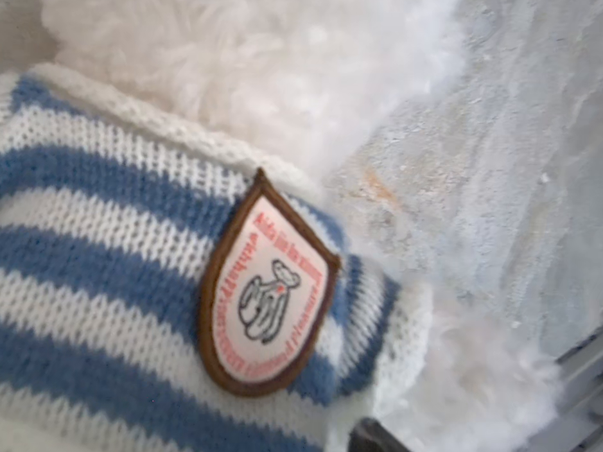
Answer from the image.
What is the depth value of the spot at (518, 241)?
30.7 centimetres.
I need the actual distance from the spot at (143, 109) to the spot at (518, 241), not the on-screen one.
27.3 centimetres.
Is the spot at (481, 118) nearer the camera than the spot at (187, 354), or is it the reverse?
The spot at (187, 354).
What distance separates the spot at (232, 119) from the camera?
9.1 centimetres.
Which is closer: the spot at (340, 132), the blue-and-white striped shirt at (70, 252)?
The blue-and-white striped shirt at (70, 252).
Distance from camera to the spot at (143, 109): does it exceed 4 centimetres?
Yep.
